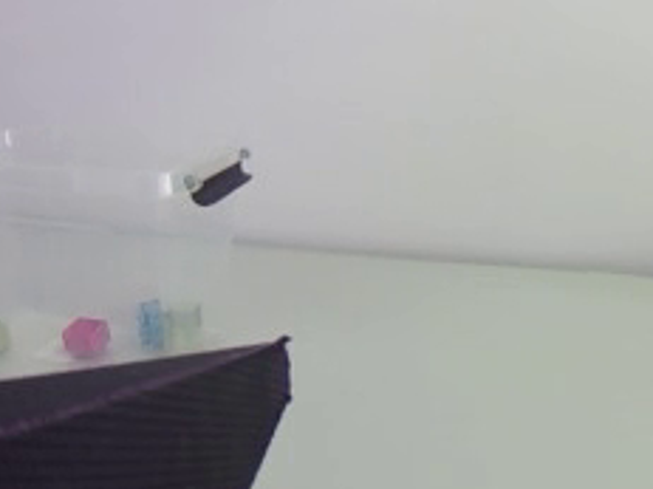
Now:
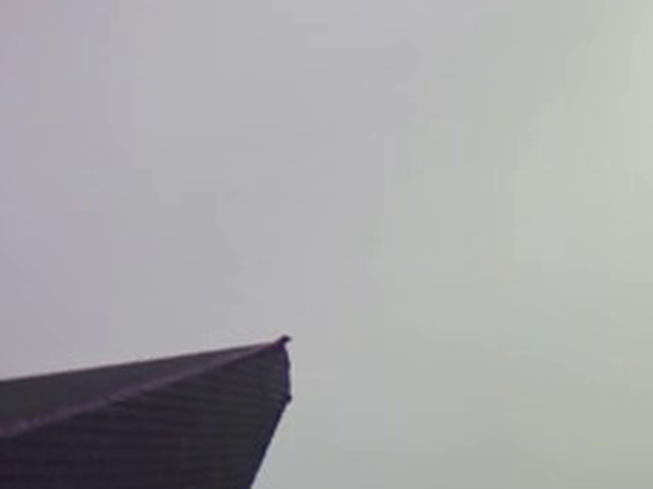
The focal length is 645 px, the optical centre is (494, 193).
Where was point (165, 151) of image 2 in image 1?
out of view
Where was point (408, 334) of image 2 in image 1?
[413, 18]
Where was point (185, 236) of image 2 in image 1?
out of view
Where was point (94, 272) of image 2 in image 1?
out of view
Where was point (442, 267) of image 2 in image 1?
out of view
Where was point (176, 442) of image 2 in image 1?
on the gripper
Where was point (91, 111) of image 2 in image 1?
out of view
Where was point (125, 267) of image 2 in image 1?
out of view
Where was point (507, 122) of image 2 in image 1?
out of view
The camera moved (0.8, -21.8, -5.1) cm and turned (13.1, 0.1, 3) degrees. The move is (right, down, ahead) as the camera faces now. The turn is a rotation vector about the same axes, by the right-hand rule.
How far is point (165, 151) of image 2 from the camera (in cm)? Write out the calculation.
Same point in image 1: out of view, so can't triangulate
Depth ~ 83.7 cm
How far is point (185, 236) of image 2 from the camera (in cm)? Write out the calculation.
Same point in image 1: out of view, so can't triangulate
Depth ~ 83.5 cm
